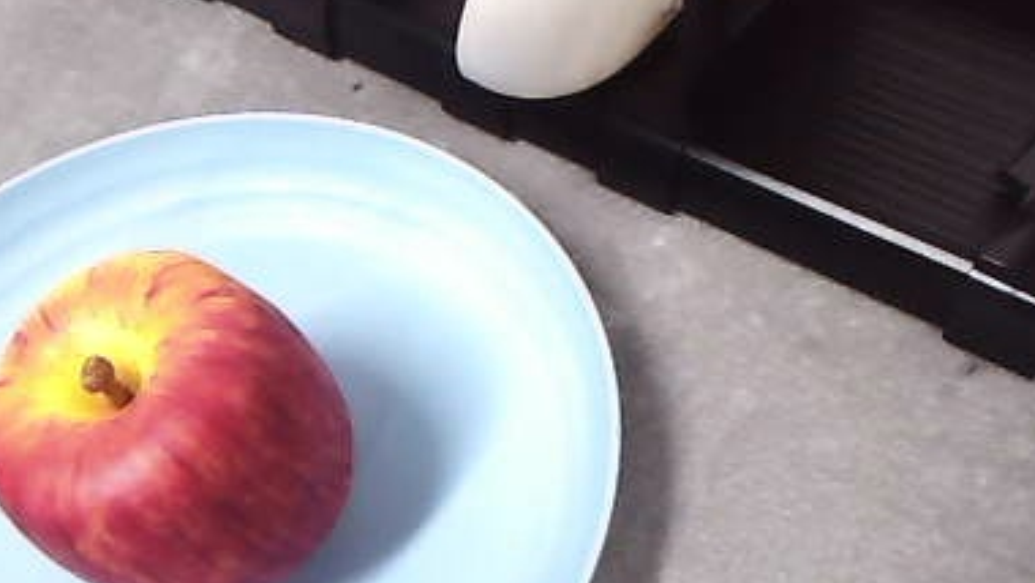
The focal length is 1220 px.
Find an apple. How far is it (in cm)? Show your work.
Location: (164, 420)
Endpoints: (15, 333), (323, 538)
Apparent span = sqrt((323 - 15)^2 + (538 - 333)^2) = 370 px
Real span: about 7.5 cm
Distance = focal length * real span / apparent span = 1220 * 7.5 / 370 = 24.7 cm
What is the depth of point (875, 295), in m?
0.306
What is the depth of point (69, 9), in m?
0.393
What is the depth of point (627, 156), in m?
0.321
